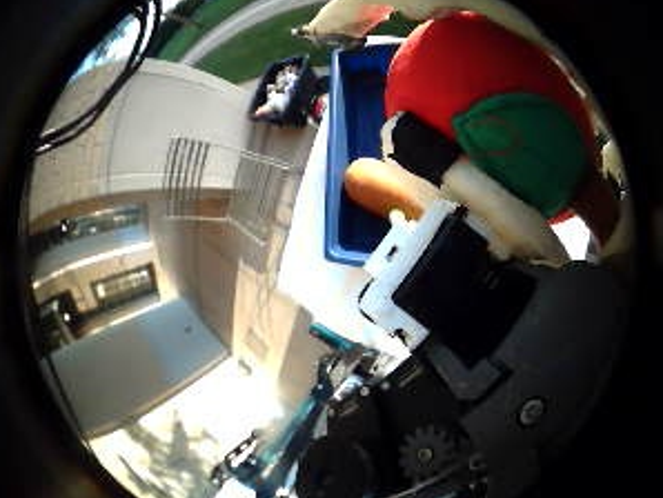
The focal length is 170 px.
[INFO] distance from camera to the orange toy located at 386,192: 22cm
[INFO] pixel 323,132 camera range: 32cm
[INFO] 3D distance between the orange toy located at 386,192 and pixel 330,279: 23cm
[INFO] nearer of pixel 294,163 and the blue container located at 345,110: the blue container located at 345,110
